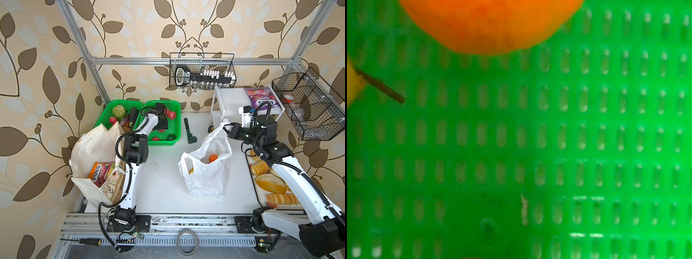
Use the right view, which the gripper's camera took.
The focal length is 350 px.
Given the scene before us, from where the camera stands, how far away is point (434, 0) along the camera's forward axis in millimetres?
66

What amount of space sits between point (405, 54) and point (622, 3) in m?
0.07

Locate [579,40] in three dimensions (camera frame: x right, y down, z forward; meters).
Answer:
(0.019, -0.027, 0.113)

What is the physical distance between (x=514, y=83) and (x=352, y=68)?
0.05 metres

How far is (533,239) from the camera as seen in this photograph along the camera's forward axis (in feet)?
0.38

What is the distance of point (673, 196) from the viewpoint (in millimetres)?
122

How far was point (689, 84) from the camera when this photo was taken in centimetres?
12.0

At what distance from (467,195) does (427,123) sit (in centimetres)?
2.5

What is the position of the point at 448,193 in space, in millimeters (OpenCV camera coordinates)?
(-23, 19, 110)

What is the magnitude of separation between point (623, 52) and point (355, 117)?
8.8cm

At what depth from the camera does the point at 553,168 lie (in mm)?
115

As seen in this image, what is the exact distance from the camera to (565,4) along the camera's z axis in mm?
77

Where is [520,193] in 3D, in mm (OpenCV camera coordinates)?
(0, 19, 113)

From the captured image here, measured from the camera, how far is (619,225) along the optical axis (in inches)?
4.72

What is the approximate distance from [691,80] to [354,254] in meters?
0.12

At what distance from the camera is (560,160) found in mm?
115

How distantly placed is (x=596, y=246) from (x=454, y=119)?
2.43 inches

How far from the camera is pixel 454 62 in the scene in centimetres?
10.7
